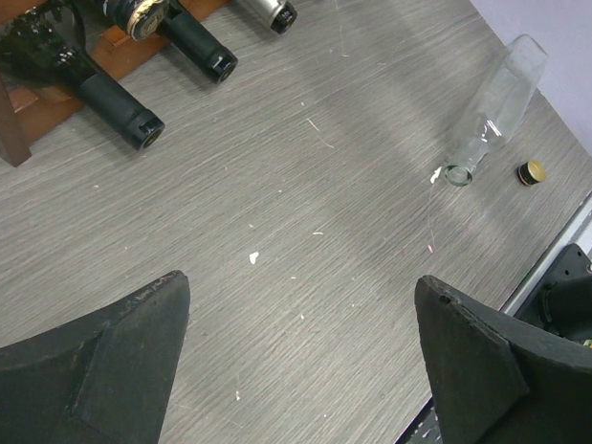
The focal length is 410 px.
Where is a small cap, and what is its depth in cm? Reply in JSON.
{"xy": [532, 172], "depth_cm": 49.8}
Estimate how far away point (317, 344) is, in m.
0.338
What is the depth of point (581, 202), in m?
0.548
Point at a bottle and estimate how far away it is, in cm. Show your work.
Location: (484, 129)
Endpoints: (472, 98), (517, 127)
Span in pixels = √((517 − 472)² + (127 − 98)²) = 54 px
Actual span ≈ 5.9 cm
Distance = focal length × actual span ÷ span in pixels = 410 × 5.9 ÷ 54 = 44.8 cm
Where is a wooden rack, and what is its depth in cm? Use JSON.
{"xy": [13, 117], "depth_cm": 25.2}
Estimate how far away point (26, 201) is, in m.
0.287
